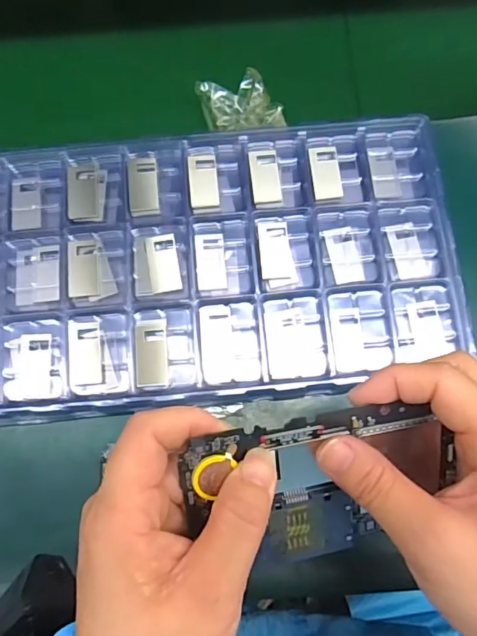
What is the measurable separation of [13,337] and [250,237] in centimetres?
18.8

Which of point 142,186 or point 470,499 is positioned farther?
point 142,186

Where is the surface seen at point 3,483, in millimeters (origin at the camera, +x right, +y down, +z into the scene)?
(-170, 120, 342)

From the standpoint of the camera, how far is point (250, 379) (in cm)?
33.3

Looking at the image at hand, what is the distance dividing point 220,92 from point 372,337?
0.24m

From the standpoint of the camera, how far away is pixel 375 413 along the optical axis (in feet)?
0.67

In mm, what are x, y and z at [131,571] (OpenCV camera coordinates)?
(-37, 88, 164)

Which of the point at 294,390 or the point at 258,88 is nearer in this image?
the point at 294,390

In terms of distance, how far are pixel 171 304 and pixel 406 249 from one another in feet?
0.59

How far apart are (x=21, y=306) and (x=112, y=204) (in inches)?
4.08

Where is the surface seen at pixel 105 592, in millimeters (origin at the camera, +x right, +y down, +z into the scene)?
(-46, 95, 164)

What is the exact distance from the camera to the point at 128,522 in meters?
0.17

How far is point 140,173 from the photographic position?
1.211 feet

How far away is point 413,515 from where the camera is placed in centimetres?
17.2

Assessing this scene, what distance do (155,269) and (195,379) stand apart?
8.8 centimetres

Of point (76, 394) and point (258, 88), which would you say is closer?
point (76, 394)

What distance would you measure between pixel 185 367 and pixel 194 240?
0.316ft

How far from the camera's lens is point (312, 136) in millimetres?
374

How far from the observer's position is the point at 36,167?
1.238ft

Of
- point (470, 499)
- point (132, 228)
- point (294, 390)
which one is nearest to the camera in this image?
point (470, 499)

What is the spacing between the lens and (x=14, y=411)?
327 millimetres

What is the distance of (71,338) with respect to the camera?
1.104ft

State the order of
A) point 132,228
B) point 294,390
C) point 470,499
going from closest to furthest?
point 470,499, point 294,390, point 132,228
